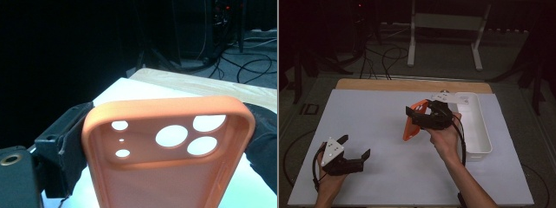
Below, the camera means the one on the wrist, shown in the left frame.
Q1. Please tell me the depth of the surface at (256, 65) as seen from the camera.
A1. 1.478 metres

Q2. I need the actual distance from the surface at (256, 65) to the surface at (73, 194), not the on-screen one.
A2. 1.637 metres

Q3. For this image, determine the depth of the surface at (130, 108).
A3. 0.074 metres

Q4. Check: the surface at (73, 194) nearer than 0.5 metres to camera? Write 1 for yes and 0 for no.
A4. 1

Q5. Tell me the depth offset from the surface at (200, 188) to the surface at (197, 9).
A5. 1.242 metres

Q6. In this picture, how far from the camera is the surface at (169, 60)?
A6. 1.605 metres

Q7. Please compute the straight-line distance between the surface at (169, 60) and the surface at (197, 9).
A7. 0.442 metres

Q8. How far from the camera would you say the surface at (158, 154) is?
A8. 0.091 metres

